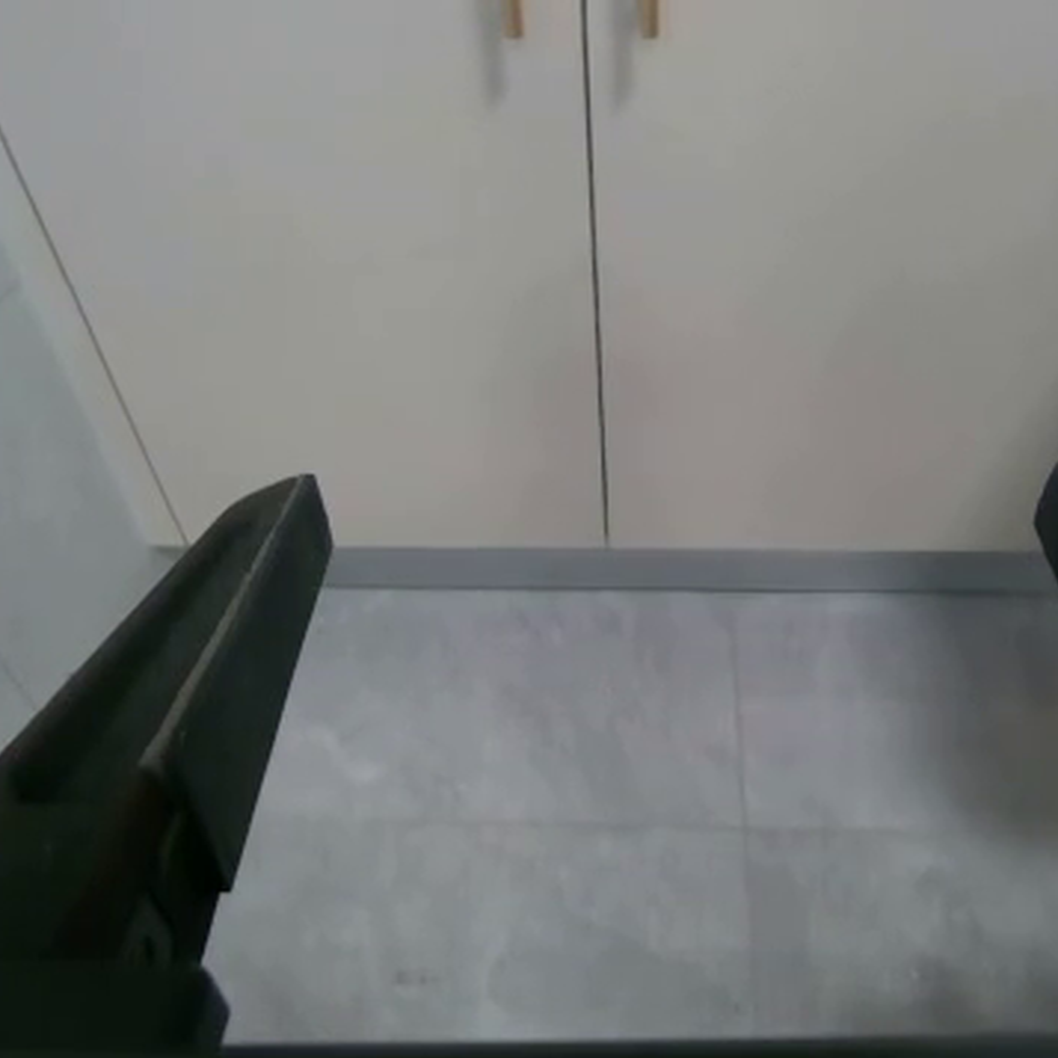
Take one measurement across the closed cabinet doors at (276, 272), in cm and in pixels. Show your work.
Real span ≈ 39.1 cm
Endpoints: (66, 272), (591, 272)
Span in pixels = 591 - 66 = 525 px
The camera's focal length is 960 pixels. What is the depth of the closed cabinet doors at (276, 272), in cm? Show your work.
Distance = focal length * real span / span in pixels = 960 * 39.1 / 525 = 71.5 cm
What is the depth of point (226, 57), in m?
0.60
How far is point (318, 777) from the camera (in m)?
0.85
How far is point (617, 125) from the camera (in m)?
0.62
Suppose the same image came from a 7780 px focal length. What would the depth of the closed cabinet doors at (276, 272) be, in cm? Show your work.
Distance = focal length * real span / span in pixels = 7780 * 39.1 / 525 = 579.4 cm
